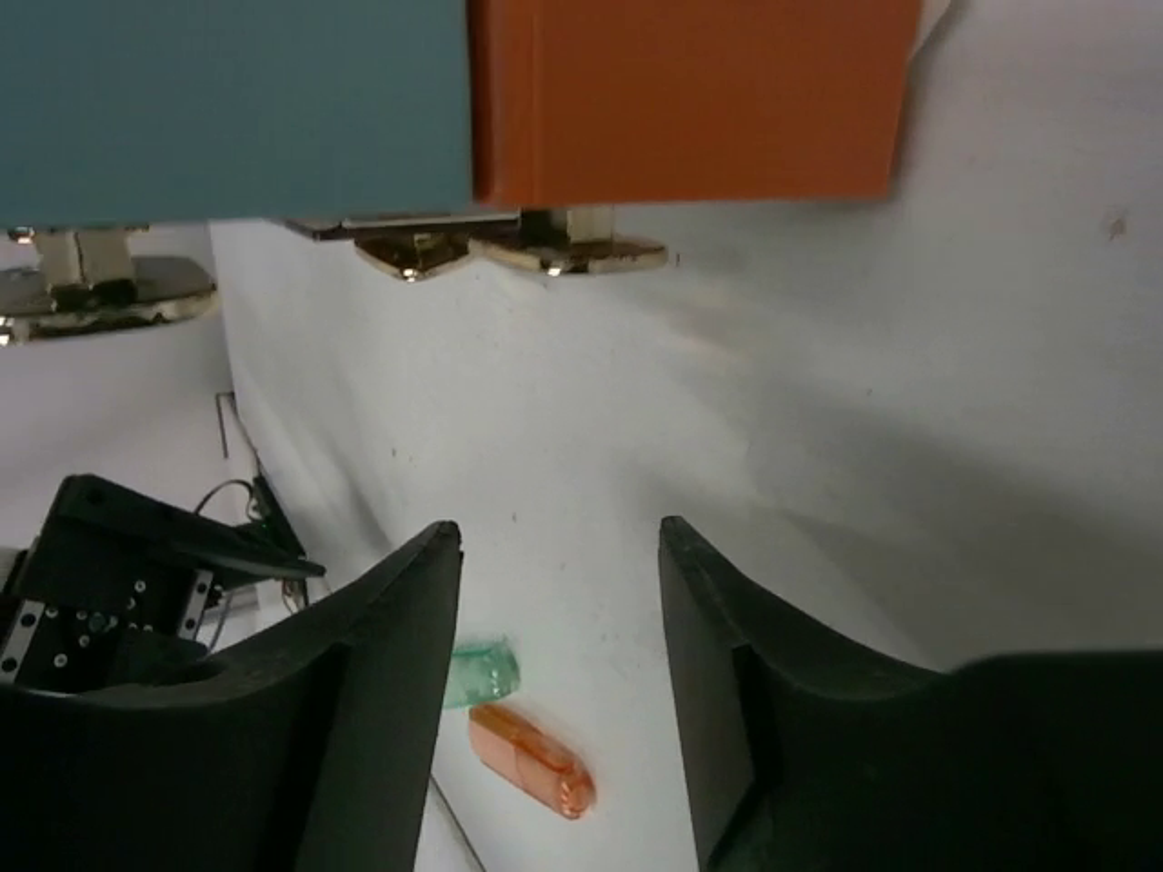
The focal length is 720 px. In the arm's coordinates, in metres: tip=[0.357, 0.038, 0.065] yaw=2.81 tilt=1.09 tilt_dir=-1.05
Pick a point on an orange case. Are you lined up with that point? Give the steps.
Orange case: pixel (607, 100)
Where the gripper would land if it went straight down: (710, 494)
Error right in the picture ≈ 0.049 m (as if seen from straight overhead; perspective puts the point's pixel left of the landing spot)
Error up in the picture ≈ 0.072 m
Picture right, in the arm's axes = (cos(yaw), sin(yaw)) = (cos(2.81), sin(2.81)) = (-0.946, 0.326)
Picture up, in the arm's axes = (-sin(yaw), cos(yaw)) = (-0.326, -0.946)
Move = error right × picture right + error up × picture up = 0.049 × (-0.946, 0.326) + 0.072 × (-0.326, -0.946) = (-0.070, -0.052) m
Target = tip + move = (0.357, 0.038) + (-0.070, -0.052) = (0.287, -0.014) m
Length of the move = √((-0.070)² + (-0.052)²) = 0.087 m
Lined up (within 0.02 m)? 0.087 ≥ 0.02, so no
